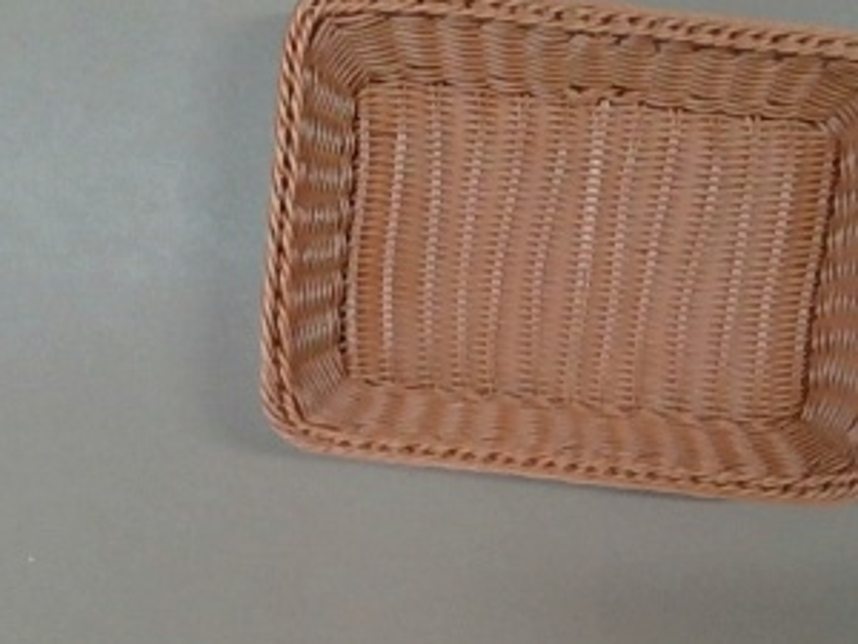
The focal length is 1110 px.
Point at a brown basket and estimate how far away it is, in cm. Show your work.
Position in the image: (604, 241)
Opposite edges: (568, 479), (621, 10)
Size in pixels = sqrt((621 - 568)^2 + (479 - 10)^2) = 472 px
Actual size: about 24.7 cm
Depth = focal length * actual size / size in pixels = 1110 * 24.7 / 472 = 58.1 cm
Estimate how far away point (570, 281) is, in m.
0.644
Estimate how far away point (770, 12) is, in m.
0.622
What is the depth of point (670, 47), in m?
0.579
